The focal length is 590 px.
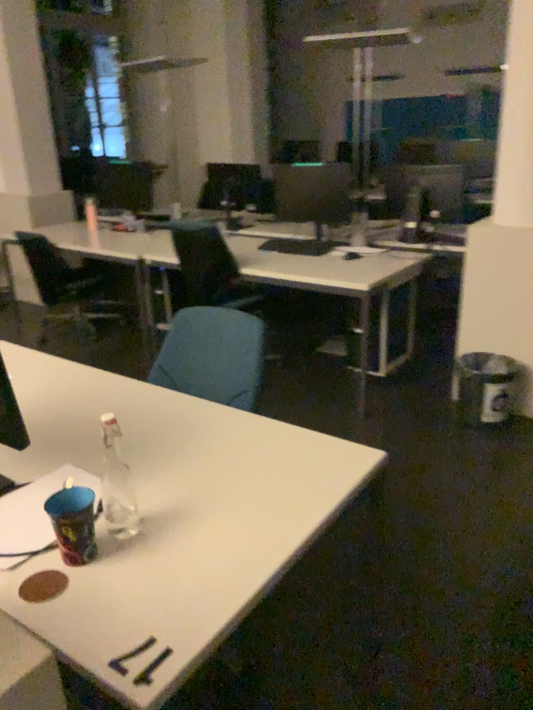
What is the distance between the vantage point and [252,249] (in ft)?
12.3

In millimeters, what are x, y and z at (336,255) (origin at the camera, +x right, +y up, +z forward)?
(422, 551, 3553)

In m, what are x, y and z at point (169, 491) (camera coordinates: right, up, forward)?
(-0.21, -0.31, 1.29)

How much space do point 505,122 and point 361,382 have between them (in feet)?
4.91

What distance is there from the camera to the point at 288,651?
175 cm

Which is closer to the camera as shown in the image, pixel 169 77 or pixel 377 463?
pixel 377 463

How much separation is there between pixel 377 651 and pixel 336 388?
73.1 inches

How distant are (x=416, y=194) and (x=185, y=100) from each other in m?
1.89

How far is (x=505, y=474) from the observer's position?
8.48ft

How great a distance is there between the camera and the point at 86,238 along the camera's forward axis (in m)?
4.53

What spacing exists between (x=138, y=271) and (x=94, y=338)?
837 mm

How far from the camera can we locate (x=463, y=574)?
2.03 metres

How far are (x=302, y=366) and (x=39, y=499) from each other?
2.66m

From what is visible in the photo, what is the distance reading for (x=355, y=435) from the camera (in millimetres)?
2918

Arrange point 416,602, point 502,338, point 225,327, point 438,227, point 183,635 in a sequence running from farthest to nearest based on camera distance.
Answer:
point 438,227 > point 502,338 > point 416,602 > point 225,327 > point 183,635

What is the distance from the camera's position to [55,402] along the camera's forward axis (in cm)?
173

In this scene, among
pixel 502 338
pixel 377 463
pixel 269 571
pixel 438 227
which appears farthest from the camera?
pixel 438 227

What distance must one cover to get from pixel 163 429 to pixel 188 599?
61cm

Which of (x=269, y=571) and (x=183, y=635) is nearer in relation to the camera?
(x=183, y=635)

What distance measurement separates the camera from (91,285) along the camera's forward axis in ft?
14.6

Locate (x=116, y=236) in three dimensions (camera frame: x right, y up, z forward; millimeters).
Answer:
(-1122, 842, 4480)

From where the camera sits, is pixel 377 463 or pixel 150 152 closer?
pixel 377 463

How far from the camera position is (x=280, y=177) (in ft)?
12.5
